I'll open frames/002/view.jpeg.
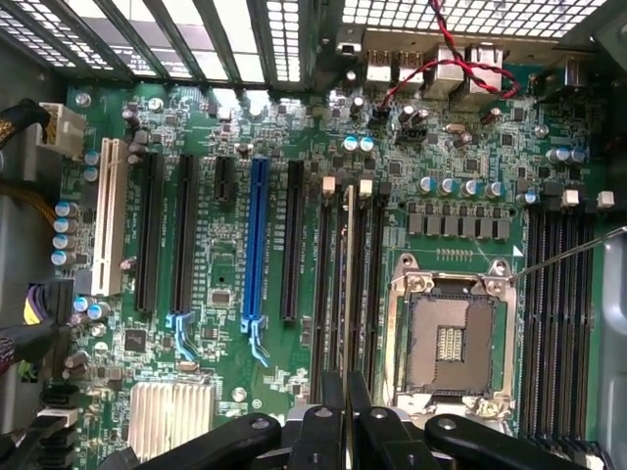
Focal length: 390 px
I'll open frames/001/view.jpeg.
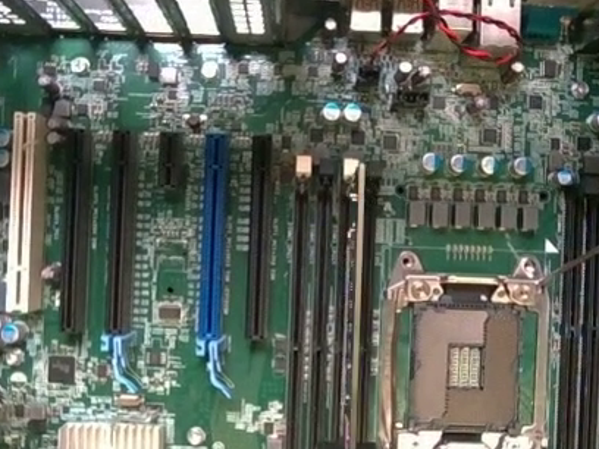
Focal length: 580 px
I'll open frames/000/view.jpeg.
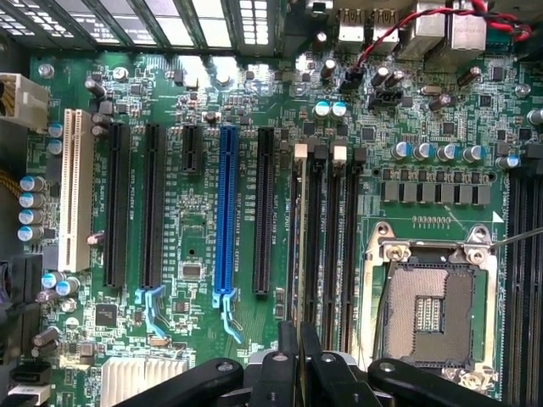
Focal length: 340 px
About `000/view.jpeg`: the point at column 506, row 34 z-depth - 181 millimetres
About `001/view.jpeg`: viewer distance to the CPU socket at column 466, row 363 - 261 millimetres
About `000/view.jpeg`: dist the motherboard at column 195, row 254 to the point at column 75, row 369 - 94 millimetres
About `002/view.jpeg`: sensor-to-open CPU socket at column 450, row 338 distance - 225 millimetres
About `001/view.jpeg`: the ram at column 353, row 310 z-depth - 259 millimetres
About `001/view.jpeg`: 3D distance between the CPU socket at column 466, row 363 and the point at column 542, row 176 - 93 millimetres
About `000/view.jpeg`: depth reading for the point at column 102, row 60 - 188 millimetres
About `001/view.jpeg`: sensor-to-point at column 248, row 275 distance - 256 millimetres
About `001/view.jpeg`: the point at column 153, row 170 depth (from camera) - 262 millimetres
